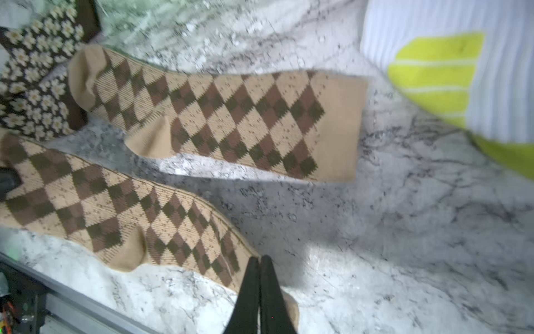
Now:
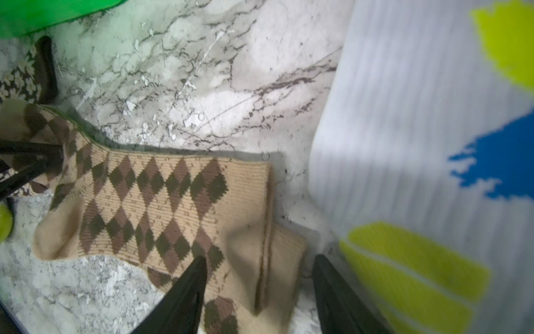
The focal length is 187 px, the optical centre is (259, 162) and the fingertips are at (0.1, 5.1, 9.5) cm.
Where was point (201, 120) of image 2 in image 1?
[264, 25]
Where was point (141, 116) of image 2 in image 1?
[202, 33]
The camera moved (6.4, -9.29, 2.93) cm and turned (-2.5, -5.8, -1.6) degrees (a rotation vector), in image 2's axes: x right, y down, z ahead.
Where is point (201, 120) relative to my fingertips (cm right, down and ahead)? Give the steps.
In image 1: (264, 25)
Lens distortion: small, but non-square pixels can throw off triangulation
Estimated depth ~ 13.0 cm
Right of the camera ~ -4.1 cm
Down from the camera ~ -2.7 cm
Offset = (right, down, depth) - fingertips = (-4.1, -2.7, 13.0) - (0.1, 5.1, 9.5) = (-4.2, -7.8, 3.5) cm
Between the fingers? no
